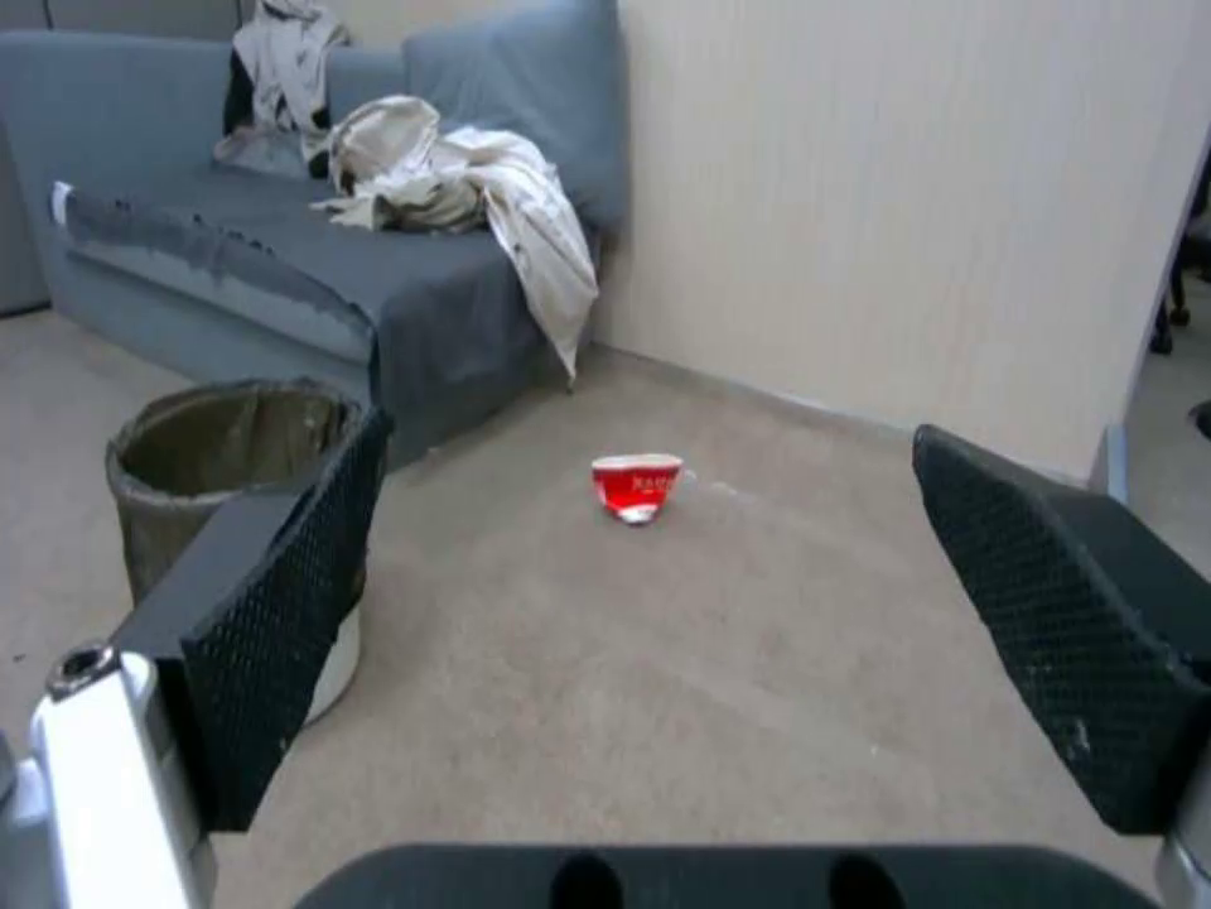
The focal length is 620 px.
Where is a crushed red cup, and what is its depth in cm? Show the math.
Position in the image: (632, 484)
Endpoints: (597, 492), (672, 487)
Size in the image = √((672 − 597)² + (492 − 487)²) = 75 px
True size ≈ 13.4 cm
Distance = focal length × true size / size in the image = 620 × 13.4 / 75 = 110.8 cm
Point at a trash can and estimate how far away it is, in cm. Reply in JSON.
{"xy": [208, 443], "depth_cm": 77.3}
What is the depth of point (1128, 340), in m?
1.19
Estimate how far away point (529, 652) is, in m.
0.85
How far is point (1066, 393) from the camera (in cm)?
125.7
